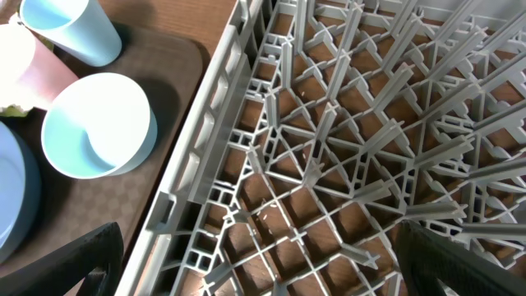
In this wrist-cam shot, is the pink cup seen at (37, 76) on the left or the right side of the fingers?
left
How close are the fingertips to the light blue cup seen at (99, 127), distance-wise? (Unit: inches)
around 12.3 in
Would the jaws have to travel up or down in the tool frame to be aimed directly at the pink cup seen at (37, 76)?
up
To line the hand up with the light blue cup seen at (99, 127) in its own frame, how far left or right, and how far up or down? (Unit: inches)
7.9 in left, then 1.7 in down
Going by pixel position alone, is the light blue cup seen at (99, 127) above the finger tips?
yes
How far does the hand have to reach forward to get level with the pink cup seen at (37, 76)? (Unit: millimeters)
around 209 mm
